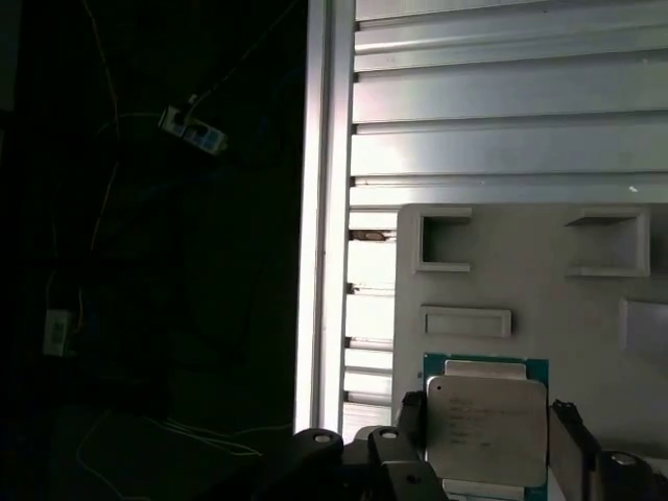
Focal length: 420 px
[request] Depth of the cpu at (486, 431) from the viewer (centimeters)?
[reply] approximately 14.1 centimeters
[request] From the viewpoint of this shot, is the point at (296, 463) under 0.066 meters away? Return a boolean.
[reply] false
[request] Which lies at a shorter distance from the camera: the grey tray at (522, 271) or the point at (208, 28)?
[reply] the grey tray at (522, 271)
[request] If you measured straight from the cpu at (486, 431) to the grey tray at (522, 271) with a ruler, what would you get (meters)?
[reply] approximately 0.151 meters
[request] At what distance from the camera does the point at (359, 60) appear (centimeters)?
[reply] approximately 30.5 centimeters
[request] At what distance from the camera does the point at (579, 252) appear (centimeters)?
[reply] approximately 25.8 centimeters
